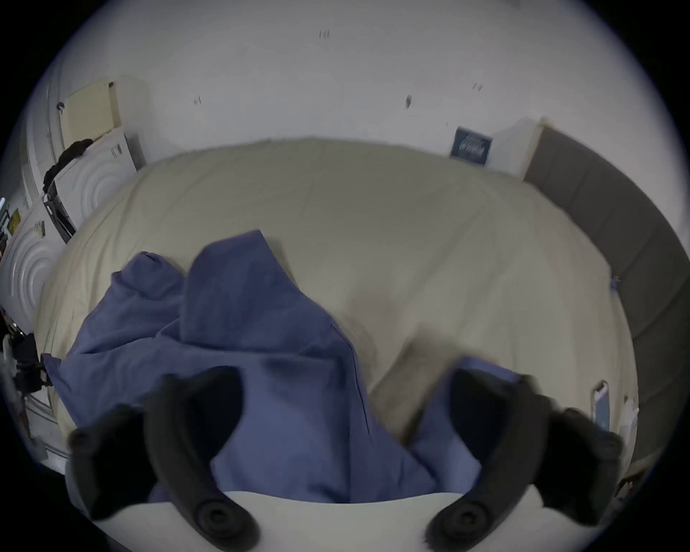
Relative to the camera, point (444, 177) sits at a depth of 42 cm.
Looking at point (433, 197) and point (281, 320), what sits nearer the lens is point (281, 320).
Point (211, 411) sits 7 cm from the camera.
